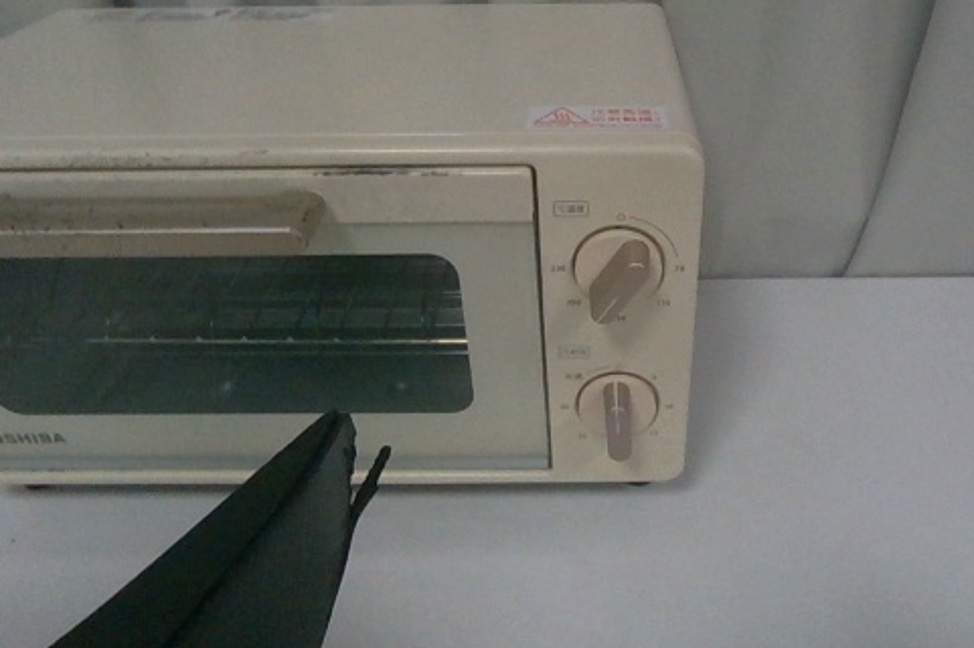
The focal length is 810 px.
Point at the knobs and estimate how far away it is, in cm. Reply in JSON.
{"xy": [620, 280], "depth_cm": 30.7}
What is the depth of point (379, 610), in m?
0.354
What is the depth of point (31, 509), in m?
0.400
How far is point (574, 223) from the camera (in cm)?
31.0
